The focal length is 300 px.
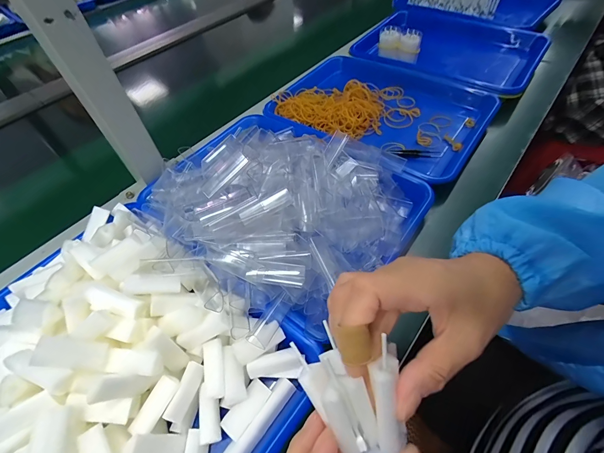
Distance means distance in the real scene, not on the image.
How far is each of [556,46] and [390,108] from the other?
56.6 cm

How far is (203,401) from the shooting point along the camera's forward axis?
0.251m

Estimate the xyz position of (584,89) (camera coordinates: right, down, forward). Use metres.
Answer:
(0.770, -0.373, 0.812)

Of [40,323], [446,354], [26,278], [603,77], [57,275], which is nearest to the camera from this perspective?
[446,354]

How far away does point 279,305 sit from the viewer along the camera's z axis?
0.961 feet

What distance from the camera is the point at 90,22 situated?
100.0 centimetres

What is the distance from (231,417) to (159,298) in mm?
120

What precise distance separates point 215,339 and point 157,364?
4.9 cm

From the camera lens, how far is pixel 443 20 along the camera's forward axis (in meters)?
0.670

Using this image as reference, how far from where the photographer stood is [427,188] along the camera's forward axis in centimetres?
37.7

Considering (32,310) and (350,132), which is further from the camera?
(350,132)

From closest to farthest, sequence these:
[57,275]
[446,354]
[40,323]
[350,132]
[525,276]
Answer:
1. [446,354]
2. [525,276]
3. [40,323]
4. [57,275]
5. [350,132]

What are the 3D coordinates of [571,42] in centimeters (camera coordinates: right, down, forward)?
(67.5, -46.1, 74.6)

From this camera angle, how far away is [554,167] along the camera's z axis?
856 millimetres

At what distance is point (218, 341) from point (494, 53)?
2.618ft

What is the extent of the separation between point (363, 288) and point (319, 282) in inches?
5.22

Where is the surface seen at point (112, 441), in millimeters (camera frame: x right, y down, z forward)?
(-144, 163, 227)

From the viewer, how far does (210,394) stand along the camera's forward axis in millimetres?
252

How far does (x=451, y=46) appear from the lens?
26.28 inches

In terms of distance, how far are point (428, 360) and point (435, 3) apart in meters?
0.848

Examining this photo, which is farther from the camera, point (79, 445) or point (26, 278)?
point (26, 278)

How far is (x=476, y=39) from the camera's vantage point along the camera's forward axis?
650 mm

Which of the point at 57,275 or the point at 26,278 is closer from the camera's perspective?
the point at 57,275
